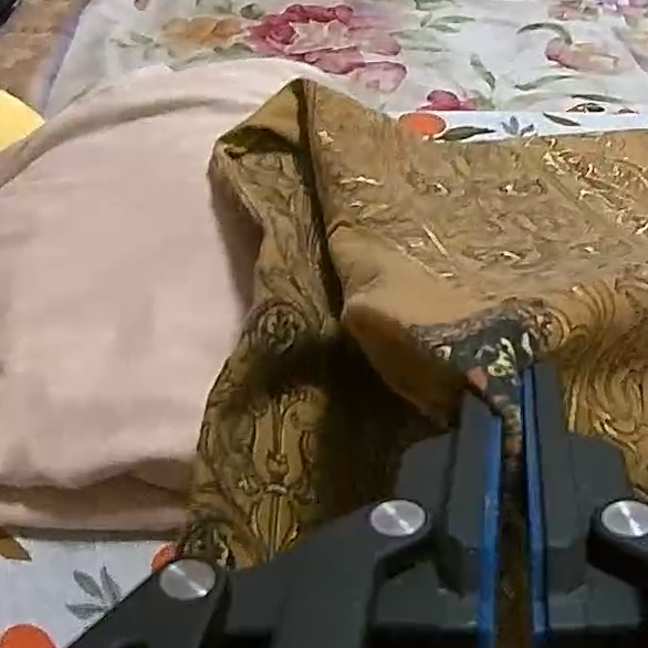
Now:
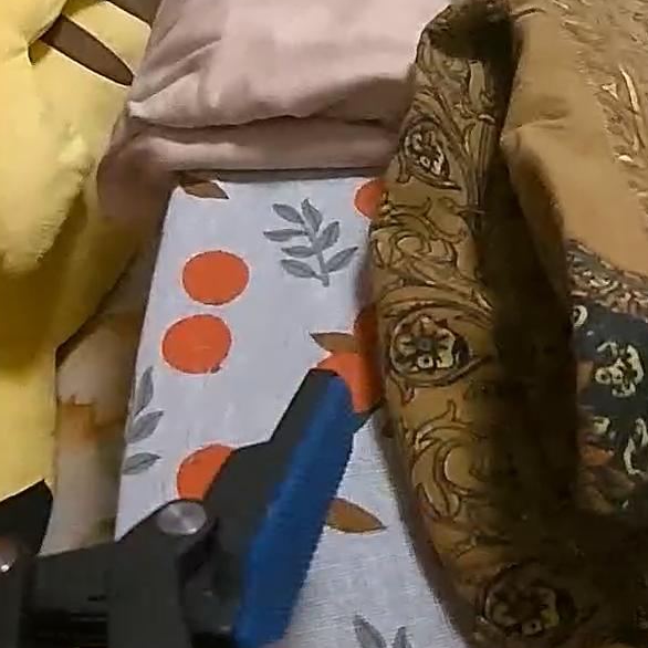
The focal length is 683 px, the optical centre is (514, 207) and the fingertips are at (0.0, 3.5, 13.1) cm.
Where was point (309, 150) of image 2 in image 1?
[100, 518]
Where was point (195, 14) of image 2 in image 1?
out of view
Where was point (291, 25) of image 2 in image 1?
[71, 366]
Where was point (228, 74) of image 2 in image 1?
[9, 433]
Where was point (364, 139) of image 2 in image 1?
[153, 507]
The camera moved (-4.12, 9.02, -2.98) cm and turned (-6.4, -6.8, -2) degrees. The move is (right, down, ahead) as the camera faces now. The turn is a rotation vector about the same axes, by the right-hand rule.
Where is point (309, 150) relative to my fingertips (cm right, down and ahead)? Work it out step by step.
Same point in image 1: (100, 518)
Lens distortion: too large to triangulate
Depth ≈ 21.8 cm
Right of the camera ≈ -6.8 cm
Down from the camera ≈ -1.9 cm
From the fingertips = (right, down, depth) - fingertips = (-6.8, -1.9, 21.8) - (0.0, 3.5, 13.1) = (-6.8, -5.4, 8.7) cm
Between the fingers? no
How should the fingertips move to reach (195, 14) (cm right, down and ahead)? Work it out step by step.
Same point in image 1: out of view, so can't triangulate
Depth ≈ 24.4 cm
Right of the camera ≈ -12.8 cm
Down from the camera ≈ -7.7 cm
From the fingertips = (right, down, depth) - fingertips = (-12.8, -7.7, 24.4) - (0.0, 3.5, 13.1) = (-12.8, -11.2, 11.3) cm
Between the fingers? no
